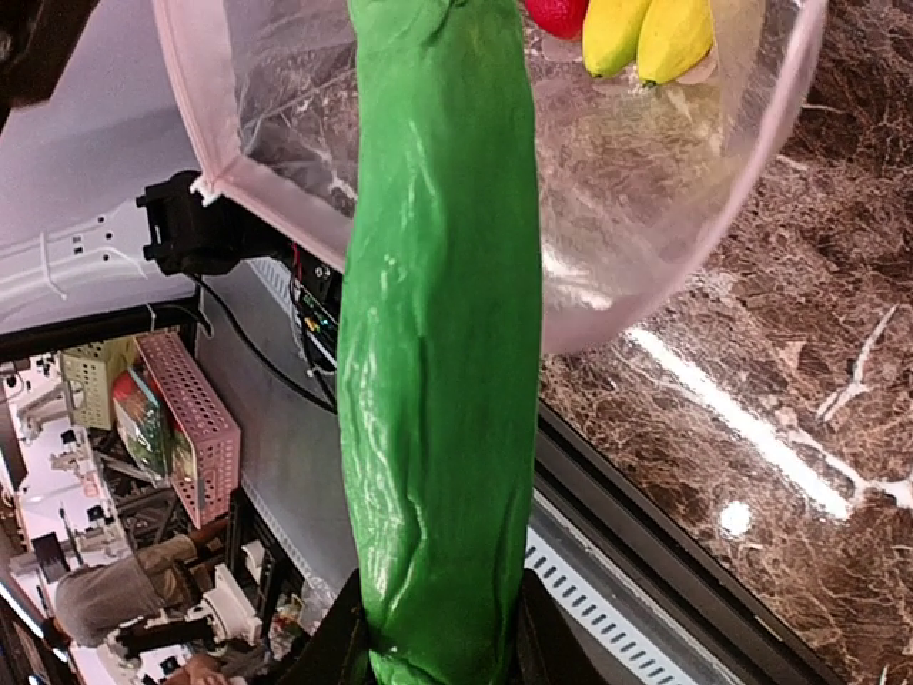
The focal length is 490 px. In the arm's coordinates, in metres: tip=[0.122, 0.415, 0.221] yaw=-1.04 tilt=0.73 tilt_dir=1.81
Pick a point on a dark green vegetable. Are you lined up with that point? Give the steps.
Dark green vegetable: at (442, 300)
Spot straight below the gripper: (692, 365)
Gap right in the image ≈ 0.009 m (as if seen from straight overhead; perspective puts the point's pixel left of the landing spot)
Gap up in the image ≈ 0.063 m
Image right, in the arm's axes = (cos(yaw), sin(yaw)) = (cos(-1.04), sin(-1.04)) = (0.506, -0.862)
Image up, in the arm's axes = (-sin(yaw), cos(yaw)) = (0.862, 0.506)
Move = gap right × image right + gap up × image up = 0.009 × (0.506, -0.862) + 0.063 × (0.862, 0.506) = (0.059, 0.024) m
New position = tip + move = (0.122, 0.415) + (0.059, 0.024) = (0.181, 0.439) m
Distance to move = √(0.059² + 0.024²) = 0.064 m
Lined up (within 0.02 m)? 0.064 ≥ 0.02, so no
